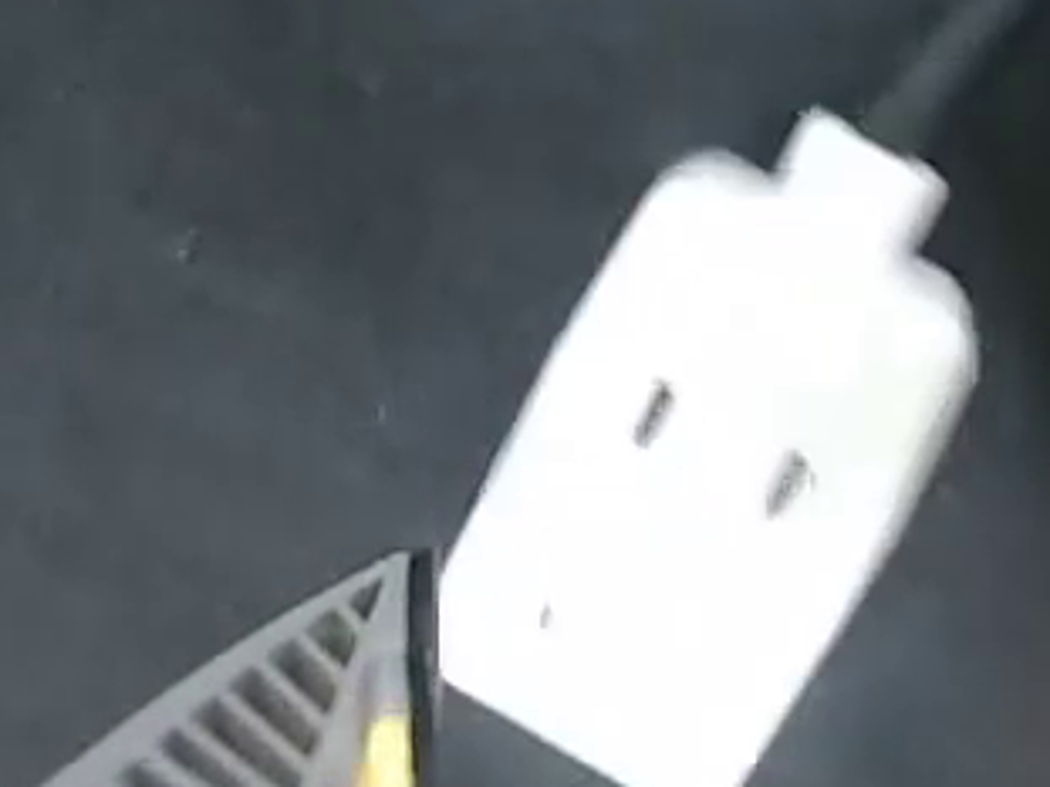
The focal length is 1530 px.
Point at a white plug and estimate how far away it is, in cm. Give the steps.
Location: (717, 461)
Endpoints: (553, 740), (891, 156)
Span in the image = √((891 − 553)² + (740 − 156)²) = 675 px
Actual span ≈ 5.8 cm
Depth = focal length × actual span ÷ span in the image = 1530 × 5.8 ÷ 675 = 13.1 cm
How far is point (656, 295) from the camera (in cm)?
12.7
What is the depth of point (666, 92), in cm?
13.4
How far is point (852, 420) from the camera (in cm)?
12.4
